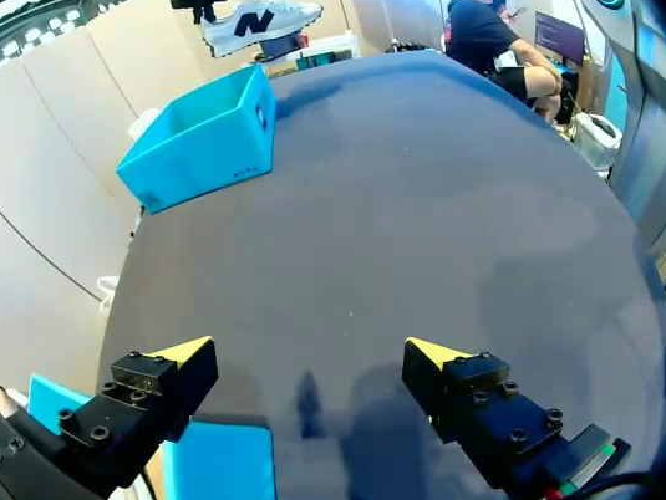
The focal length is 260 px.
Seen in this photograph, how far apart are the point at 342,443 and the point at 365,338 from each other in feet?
0.364

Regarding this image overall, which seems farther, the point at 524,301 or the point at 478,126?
the point at 478,126

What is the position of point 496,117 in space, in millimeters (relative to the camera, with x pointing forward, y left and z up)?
(443, -365, 284)

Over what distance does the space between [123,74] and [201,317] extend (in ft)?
8.386

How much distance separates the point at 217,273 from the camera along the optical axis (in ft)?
1.144

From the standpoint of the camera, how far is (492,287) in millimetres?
258

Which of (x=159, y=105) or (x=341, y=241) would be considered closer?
(x=341, y=241)

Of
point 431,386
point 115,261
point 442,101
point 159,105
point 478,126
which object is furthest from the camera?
point 159,105

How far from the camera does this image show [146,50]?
1.403m

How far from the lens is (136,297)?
354 millimetres

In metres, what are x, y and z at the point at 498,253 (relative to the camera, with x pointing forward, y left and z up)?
(0.279, -0.205, -0.005)

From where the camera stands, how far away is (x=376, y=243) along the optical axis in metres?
0.325

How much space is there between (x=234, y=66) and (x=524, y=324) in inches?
110.15

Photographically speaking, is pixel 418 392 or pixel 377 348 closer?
pixel 418 392

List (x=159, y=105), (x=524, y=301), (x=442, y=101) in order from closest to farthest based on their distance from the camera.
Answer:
(x=524, y=301)
(x=442, y=101)
(x=159, y=105)

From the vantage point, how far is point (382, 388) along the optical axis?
22.6 cm

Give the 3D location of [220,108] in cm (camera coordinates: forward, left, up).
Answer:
(64.8, 32.5, 42.0)

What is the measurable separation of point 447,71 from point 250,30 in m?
0.586

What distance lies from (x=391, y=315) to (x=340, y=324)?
5.5 cm

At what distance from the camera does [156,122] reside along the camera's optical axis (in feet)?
1.689

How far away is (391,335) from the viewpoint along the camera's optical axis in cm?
25.6

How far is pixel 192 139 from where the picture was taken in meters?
0.369

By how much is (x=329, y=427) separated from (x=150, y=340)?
0.917 feet
